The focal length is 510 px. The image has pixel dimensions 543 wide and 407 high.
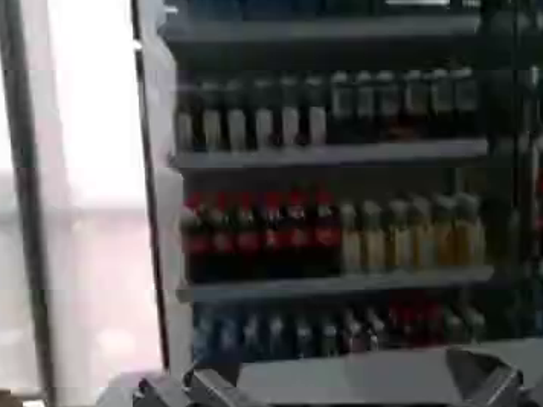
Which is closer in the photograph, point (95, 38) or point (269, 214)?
point (269, 214)

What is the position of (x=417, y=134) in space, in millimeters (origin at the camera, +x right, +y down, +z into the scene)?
(418, -195, 1422)

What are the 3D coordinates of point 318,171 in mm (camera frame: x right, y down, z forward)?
(158, -104, 1679)

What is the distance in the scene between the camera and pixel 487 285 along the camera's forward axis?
1407 mm

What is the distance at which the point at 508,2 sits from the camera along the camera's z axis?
126.1 centimetres

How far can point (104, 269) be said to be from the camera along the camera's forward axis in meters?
2.02

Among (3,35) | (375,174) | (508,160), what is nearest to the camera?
(508,160)

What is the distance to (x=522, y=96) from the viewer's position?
122.8 centimetres

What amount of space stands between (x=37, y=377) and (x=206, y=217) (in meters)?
1.17

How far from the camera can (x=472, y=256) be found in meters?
1.37

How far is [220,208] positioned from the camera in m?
1.41

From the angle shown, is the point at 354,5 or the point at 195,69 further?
the point at 195,69

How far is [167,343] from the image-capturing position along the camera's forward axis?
128.7 centimetres

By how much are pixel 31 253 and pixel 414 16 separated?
1.59m

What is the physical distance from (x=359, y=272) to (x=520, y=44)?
716mm

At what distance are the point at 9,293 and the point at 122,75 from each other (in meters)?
0.95

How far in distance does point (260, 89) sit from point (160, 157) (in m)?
0.33

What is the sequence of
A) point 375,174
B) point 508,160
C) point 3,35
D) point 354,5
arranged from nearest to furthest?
point 508,160 → point 354,5 → point 375,174 → point 3,35

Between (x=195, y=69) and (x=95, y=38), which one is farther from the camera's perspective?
(x=95, y=38)

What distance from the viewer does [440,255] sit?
1374mm

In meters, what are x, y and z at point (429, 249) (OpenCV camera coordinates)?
(0.442, 0.128, 1.368)

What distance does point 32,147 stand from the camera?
1.99 metres

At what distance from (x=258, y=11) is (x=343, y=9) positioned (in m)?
0.24
